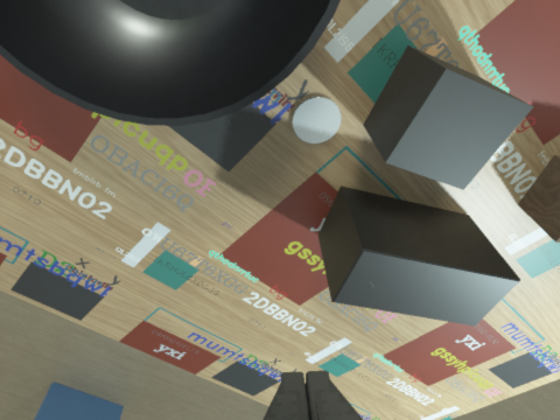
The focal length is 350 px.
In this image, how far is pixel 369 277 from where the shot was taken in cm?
17.2

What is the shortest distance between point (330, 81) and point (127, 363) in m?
1.857

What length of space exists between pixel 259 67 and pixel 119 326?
0.238 m

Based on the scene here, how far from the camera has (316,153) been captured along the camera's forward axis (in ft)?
0.630

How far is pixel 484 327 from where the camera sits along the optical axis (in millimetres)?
294

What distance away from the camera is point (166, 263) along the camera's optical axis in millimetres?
236

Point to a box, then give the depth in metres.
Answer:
(411, 259), 0.166 metres

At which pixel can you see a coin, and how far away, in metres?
(316,119), 0.178 metres

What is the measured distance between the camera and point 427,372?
33.4 centimetres

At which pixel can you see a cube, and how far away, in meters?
[441,119], 0.140 meters

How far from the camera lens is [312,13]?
0.119m

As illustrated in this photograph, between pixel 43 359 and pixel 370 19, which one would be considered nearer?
pixel 370 19

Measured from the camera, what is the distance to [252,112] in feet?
0.579

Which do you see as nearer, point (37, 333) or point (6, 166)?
point (6, 166)

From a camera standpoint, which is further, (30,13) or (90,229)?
(90,229)

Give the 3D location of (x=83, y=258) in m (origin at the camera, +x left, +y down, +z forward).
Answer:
(0.133, 0.033, 0.230)

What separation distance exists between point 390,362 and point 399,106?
0.252 metres

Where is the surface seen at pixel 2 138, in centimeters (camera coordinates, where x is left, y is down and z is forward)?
(14.6, -3.8, 17.7)

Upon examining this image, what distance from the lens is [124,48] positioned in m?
0.141

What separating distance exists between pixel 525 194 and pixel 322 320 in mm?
162
